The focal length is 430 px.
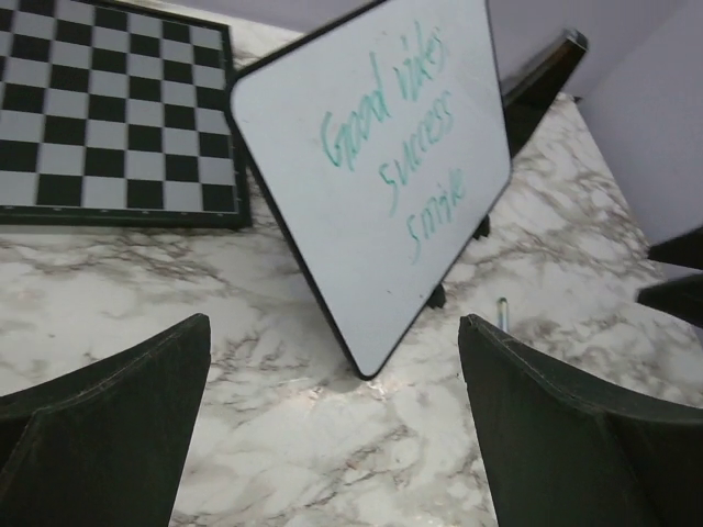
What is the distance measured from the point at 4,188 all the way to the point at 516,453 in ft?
1.516

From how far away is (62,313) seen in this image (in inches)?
14.56

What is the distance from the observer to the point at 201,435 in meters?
0.369

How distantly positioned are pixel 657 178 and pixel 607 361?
41.8 centimetres

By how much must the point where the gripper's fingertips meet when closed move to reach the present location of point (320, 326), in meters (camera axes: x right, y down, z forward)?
(-0.030, 0.043, 0.307)

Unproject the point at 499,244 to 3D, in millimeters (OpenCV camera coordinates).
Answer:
(208, -35, 617)

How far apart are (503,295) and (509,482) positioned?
1.636 feet

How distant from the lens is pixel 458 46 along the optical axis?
482 mm

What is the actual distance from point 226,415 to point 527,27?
0.785m

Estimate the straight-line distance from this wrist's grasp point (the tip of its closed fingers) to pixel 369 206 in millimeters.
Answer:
257

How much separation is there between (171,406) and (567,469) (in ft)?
0.309

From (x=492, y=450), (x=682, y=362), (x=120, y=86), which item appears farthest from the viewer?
(x=682, y=362)

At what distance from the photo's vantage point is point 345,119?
35.7 centimetres

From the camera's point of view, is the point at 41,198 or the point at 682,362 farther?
the point at 682,362

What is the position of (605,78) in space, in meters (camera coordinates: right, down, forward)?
(0.525, -0.398, 0.889)

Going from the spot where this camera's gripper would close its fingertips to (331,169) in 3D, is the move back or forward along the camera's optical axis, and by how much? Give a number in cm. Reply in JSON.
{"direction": "forward", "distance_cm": 20.2}

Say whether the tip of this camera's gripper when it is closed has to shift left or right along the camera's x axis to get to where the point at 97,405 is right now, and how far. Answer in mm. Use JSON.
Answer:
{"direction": "left", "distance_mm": 43}

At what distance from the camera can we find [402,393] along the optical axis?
45.8 cm

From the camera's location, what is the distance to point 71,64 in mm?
459

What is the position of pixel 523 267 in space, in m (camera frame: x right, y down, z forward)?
(0.242, -0.002, 0.615)

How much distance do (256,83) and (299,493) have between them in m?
0.336

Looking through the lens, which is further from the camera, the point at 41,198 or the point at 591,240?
the point at 591,240

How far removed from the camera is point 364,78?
0.368 meters

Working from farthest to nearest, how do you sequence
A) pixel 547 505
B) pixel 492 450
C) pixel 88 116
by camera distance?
pixel 88 116
pixel 492 450
pixel 547 505

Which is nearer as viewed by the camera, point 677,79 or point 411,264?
point 411,264

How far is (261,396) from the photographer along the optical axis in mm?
403

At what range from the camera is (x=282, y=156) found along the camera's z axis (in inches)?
12.28
